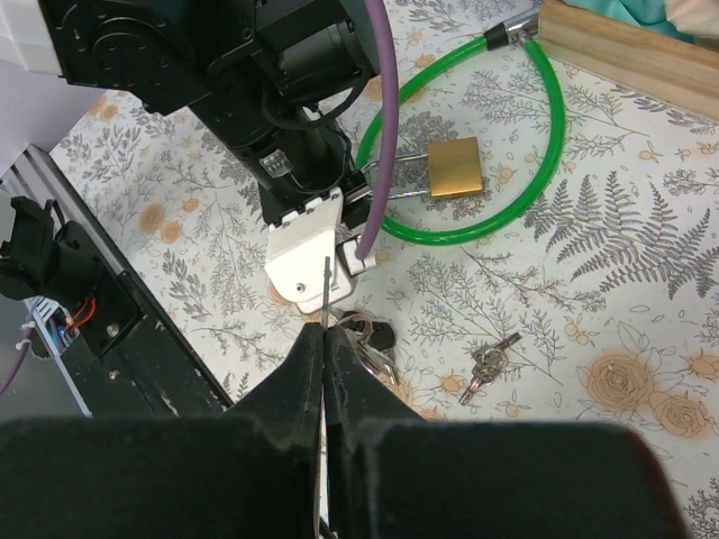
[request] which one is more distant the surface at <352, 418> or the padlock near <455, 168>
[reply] the padlock near <455, 168>
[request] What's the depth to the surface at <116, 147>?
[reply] about 63.6 centimeters
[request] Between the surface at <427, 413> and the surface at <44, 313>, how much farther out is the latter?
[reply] about 17.9 centimeters
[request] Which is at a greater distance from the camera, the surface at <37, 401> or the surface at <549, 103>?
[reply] the surface at <37, 401>
